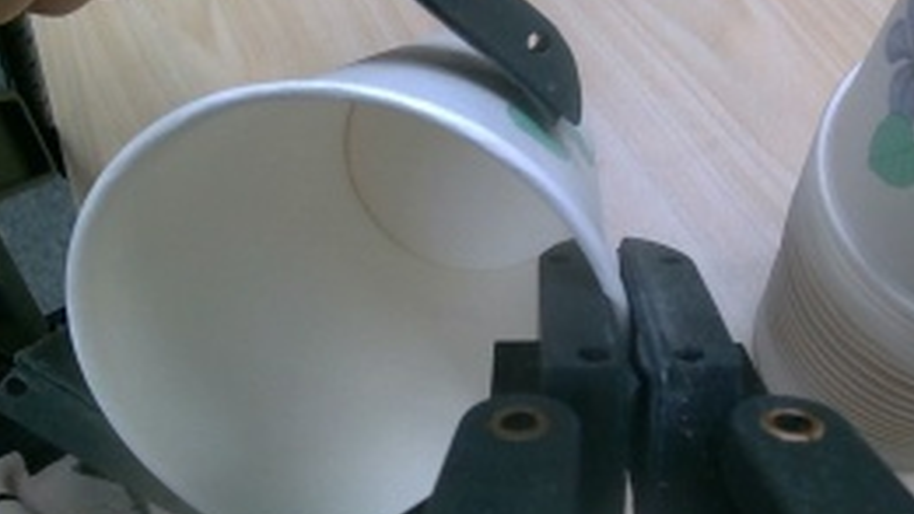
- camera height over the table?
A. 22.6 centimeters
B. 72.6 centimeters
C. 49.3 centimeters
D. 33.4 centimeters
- A
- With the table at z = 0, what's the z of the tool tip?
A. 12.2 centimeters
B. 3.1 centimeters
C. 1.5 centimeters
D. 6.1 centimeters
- A
